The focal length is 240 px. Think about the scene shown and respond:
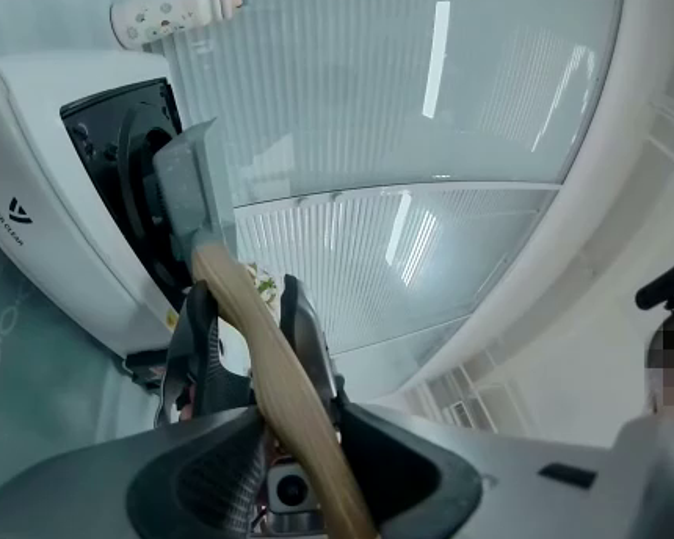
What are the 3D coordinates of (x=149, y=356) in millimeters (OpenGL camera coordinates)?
(-144, -66, -142)

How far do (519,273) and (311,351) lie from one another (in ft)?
6.084

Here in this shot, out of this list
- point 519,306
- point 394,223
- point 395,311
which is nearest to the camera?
point 394,223

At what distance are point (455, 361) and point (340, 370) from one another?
1.879 meters

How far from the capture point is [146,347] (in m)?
0.139

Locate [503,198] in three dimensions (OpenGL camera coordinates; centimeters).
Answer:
(71.0, 30.8, -91.0)

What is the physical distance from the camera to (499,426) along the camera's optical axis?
94.21 inches

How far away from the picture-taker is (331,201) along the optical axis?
0.649 meters

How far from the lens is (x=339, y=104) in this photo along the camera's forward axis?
490 millimetres

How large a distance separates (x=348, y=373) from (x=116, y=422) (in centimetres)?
192.2

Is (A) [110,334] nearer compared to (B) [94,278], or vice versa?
(B) [94,278]

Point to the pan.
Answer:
(182,179)

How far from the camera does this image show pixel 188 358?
0.102 meters

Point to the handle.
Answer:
(275, 392)

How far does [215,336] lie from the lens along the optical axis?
0.113 m

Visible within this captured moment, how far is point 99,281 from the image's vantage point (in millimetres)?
88

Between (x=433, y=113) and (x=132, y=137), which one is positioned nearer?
(x=132, y=137)

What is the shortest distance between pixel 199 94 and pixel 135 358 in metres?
0.505

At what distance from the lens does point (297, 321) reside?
116 mm
